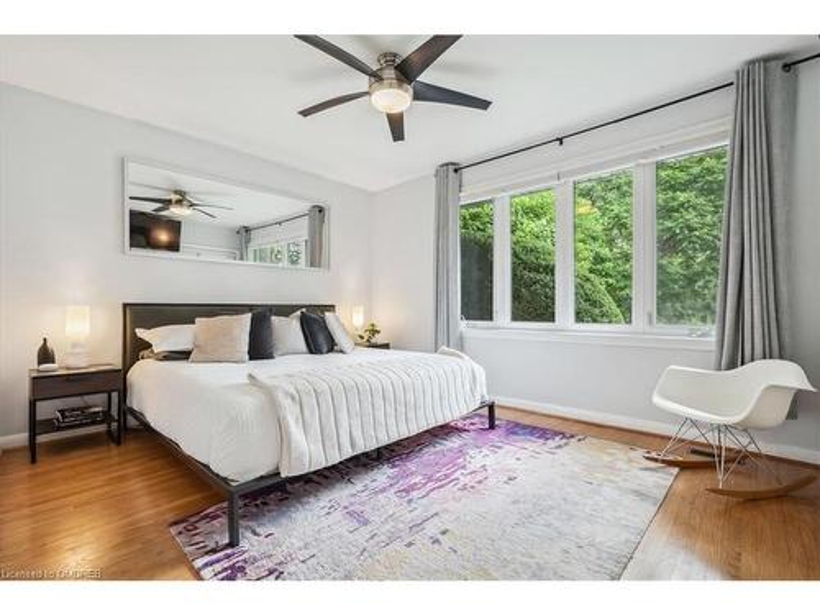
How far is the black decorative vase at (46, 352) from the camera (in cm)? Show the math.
Edge pixels: (46, 337), (46, 365)
Actual size: about 20.3 cm
Size in the image = 365 - 337 = 28 px
Focal length: about 400 px
Distance = focal length * actual size / size in the image = 400 * 20.3 / 28 = 290.0 cm
